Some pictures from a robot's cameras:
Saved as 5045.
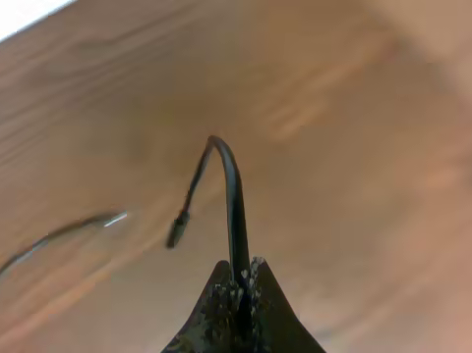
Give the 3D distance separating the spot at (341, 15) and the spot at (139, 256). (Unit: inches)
17.8 inches

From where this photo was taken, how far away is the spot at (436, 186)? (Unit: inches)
16.8 inches

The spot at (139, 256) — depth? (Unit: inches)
14.7 inches

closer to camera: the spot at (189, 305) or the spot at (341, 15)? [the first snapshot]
the spot at (189, 305)

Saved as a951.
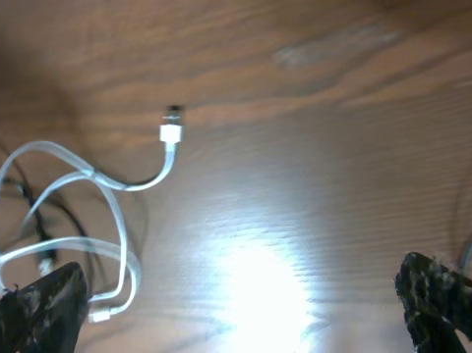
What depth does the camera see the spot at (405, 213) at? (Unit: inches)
9.7 inches

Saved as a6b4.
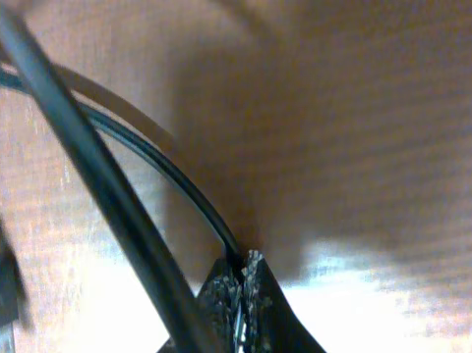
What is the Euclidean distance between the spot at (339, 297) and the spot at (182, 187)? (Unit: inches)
2.3 inches

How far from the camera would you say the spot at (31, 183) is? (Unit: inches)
3.9 inches

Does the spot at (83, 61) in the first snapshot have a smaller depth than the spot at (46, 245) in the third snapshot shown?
no

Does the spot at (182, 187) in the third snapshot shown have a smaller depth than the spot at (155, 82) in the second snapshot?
yes

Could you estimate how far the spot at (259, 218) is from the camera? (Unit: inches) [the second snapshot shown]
10.6 inches

